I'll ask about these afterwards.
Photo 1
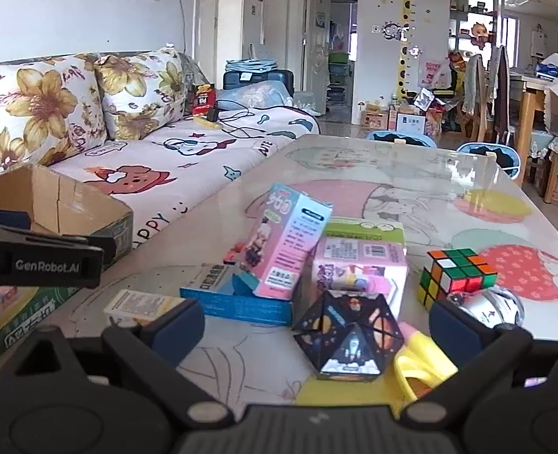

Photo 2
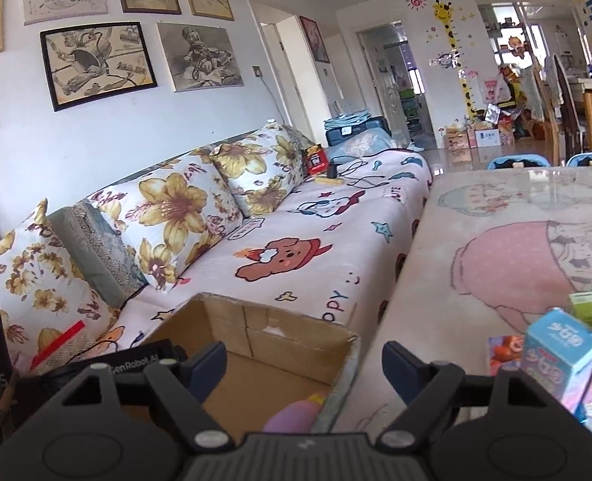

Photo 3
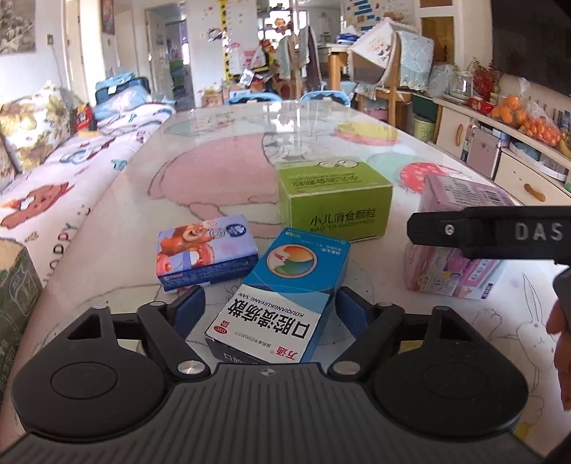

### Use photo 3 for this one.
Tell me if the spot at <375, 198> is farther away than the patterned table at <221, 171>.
No.

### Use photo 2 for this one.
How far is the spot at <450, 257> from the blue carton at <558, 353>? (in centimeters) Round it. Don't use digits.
Thirty-two centimetres.

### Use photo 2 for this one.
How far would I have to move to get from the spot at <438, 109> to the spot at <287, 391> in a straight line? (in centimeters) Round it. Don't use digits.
Three hundred eighty-four centimetres.

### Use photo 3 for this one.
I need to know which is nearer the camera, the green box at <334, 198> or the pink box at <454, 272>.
The pink box.

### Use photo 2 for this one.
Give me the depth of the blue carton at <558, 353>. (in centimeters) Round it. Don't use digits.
Eleven centimetres.

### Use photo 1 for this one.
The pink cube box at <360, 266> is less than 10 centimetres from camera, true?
No.

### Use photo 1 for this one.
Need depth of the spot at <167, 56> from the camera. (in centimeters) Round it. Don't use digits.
One hundred thirty-nine centimetres.

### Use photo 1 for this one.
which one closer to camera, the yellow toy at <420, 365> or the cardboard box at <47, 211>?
The yellow toy.

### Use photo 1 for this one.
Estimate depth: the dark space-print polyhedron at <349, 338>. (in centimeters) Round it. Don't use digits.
Twenty centimetres.

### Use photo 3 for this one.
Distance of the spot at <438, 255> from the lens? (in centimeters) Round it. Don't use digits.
Fifteen centimetres.

